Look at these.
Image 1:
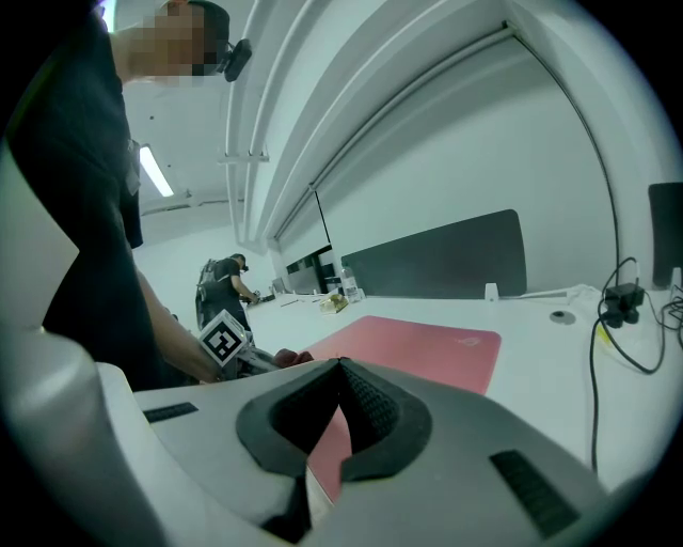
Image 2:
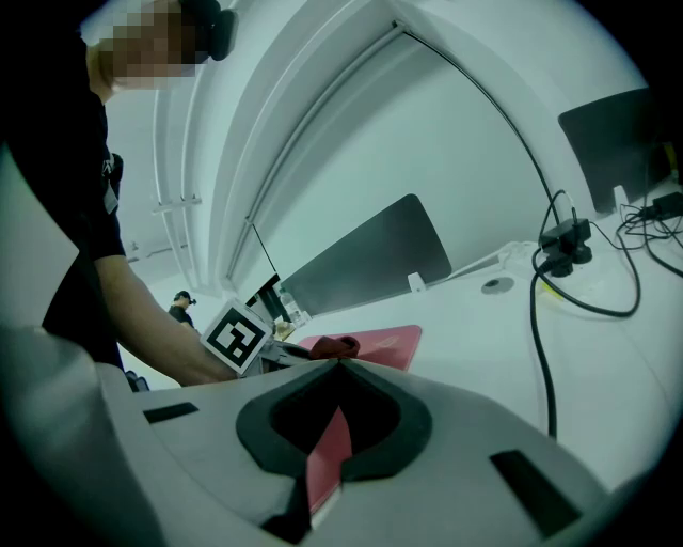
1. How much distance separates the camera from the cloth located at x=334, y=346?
approximately 239 millimeters
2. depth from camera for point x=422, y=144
approximately 486 millimeters
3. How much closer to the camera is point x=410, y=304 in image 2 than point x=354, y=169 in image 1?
604 millimeters
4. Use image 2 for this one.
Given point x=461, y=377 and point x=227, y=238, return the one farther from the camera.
point x=227, y=238
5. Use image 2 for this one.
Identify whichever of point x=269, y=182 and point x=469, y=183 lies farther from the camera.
point x=269, y=182
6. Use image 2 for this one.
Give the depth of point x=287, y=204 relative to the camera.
approximately 1039 millimeters
